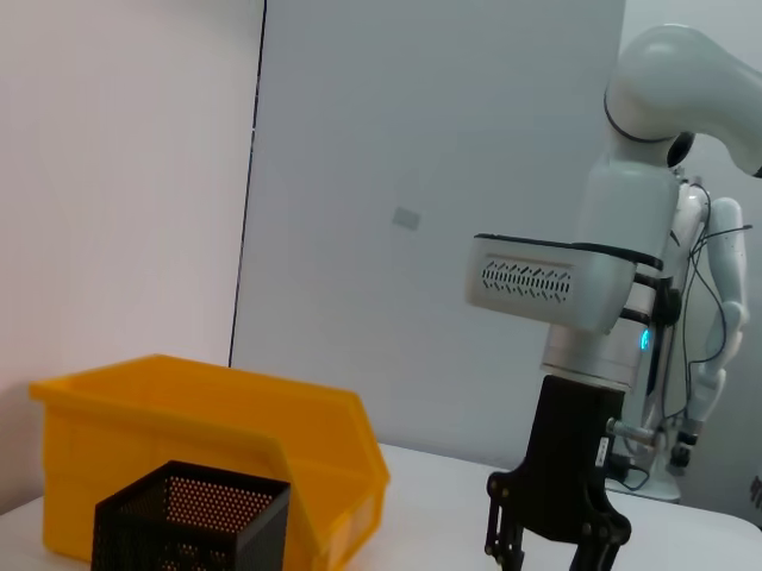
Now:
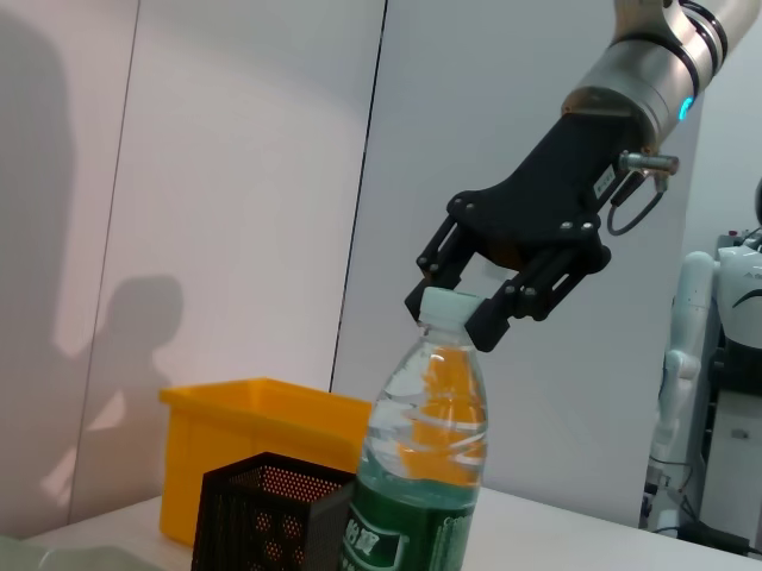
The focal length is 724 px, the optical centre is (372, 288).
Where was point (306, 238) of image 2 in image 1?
[196, 188]
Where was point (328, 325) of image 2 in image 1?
[225, 284]
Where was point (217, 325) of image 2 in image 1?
[96, 295]
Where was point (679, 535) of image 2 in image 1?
hidden
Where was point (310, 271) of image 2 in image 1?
[202, 225]
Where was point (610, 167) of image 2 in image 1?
moved
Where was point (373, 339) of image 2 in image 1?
[276, 297]
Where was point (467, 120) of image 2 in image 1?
[371, 52]
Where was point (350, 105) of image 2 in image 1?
[238, 32]
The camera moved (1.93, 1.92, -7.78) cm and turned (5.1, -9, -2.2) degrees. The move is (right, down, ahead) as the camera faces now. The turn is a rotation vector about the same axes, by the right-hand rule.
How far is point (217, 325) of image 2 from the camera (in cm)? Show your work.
Same point in image 1: (96, 295)
Lens distortion: small
With the camera's turn undone = (96, 295) rotated by (-5.1, 9, 2.2) degrees = (218, 350)
Disparity in y = 350 - 325 = 25 px
Pixels from centre = 350 - 288 = 62 px
Depth = (focal length · move down - pixels from centre · move ahead) / disparity = (724 · 1.92 - 62 · (-7.78)) / 25 = (1390.08 - (-482.36)) / 25 = 1872.44 / 25 = 74.9 cm
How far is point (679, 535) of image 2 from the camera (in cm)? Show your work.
Same point in image 1: hidden, so can't triangulate
Depth ≈ 239.9 cm
